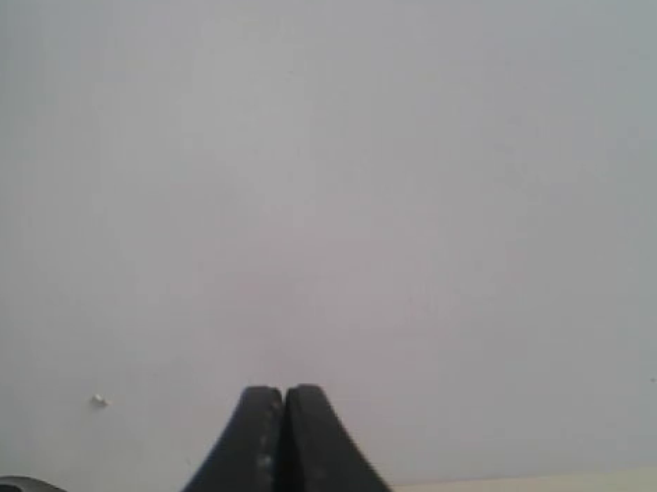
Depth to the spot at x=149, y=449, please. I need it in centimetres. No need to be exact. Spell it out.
sixty-nine centimetres

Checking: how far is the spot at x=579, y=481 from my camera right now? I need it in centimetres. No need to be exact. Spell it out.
sixty-five centimetres

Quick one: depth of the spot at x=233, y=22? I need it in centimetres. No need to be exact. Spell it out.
fifty-six centimetres

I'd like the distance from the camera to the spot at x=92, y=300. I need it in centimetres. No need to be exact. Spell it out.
sixty-four centimetres

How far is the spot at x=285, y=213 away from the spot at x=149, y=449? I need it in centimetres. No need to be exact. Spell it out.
twenty-nine centimetres

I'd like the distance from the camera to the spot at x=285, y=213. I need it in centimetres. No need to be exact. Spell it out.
sixty-one centimetres

